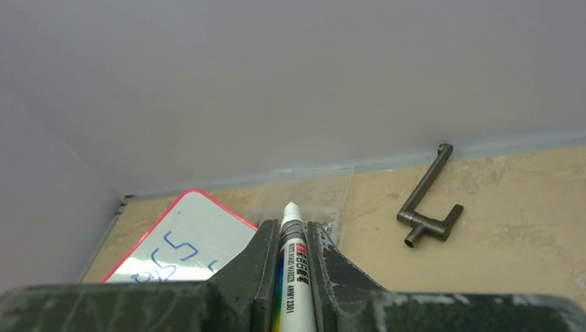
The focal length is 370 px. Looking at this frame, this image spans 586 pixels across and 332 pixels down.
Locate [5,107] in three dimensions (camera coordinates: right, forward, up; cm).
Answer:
(-62.4, 81.0, 12.6)

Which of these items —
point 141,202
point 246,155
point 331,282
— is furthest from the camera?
point 141,202

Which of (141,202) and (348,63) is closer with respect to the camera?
(348,63)

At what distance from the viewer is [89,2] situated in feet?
2.111

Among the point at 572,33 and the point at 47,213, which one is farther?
the point at 47,213

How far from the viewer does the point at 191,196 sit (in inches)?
24.65

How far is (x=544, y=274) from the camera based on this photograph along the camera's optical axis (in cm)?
51.4

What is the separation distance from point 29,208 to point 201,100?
18.40 inches

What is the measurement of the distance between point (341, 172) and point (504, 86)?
1.132 feet

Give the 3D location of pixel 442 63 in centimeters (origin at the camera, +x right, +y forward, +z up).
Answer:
(24.8, 61.0, 16.9)

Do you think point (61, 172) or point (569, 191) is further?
point (61, 172)

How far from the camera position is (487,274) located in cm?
54.3

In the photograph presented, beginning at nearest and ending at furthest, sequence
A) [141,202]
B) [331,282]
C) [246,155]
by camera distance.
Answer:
1. [331,282]
2. [246,155]
3. [141,202]

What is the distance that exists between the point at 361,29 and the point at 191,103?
1.223 ft

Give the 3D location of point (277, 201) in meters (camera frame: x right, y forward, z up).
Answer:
(-0.034, 0.809, -0.076)

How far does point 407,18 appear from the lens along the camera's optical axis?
568mm

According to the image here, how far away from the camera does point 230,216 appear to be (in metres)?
0.618

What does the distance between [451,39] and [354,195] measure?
1.082ft

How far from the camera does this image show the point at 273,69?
67.6 cm

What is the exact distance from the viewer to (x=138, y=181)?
99.4 cm

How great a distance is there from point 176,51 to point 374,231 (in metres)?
0.487

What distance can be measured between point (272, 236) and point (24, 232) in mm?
913

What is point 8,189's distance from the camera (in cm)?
79.4
